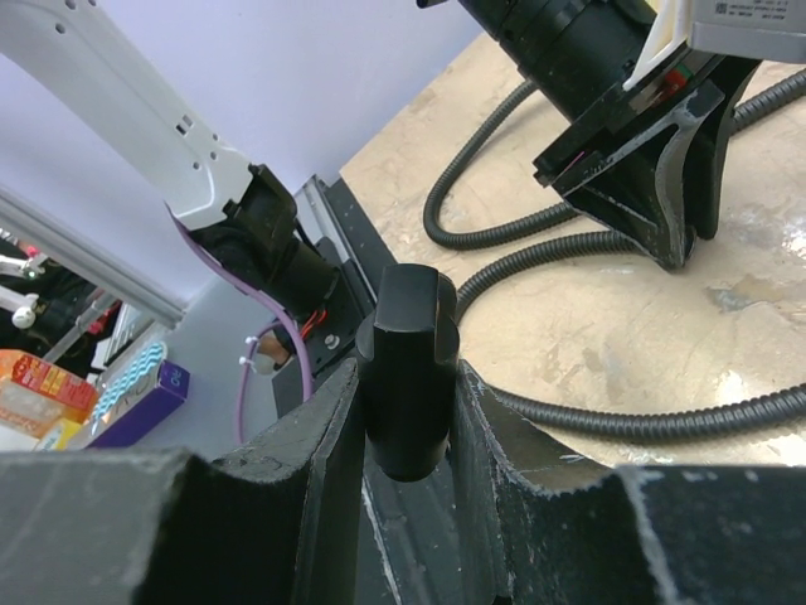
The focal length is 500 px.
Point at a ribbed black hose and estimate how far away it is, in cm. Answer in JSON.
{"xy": [773, 409], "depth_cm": 21.3}
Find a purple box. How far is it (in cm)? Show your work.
Pixel: (158, 393)
Edge pixels: (119, 399), (147, 432)
Size in the image = √((147 − 119)² + (432 − 399)²) = 43 px
True size ≈ 5.1 cm
Depth = focal length × true size ÷ size in the image = 500 × 5.1 ÷ 43 = 59.3 cm
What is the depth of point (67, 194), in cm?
64.1
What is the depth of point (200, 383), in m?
0.581
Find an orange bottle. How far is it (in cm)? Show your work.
Pixel: (40, 393)
Edge pixels: (24, 433), (52, 365)
Size in the image = √((52 − 24)² + (433 − 365)²) = 74 px
True size ≈ 10.0 cm
Depth = focal length × true size ÷ size in the image = 500 × 10.0 ÷ 74 = 67.6 cm
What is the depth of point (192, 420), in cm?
54.2
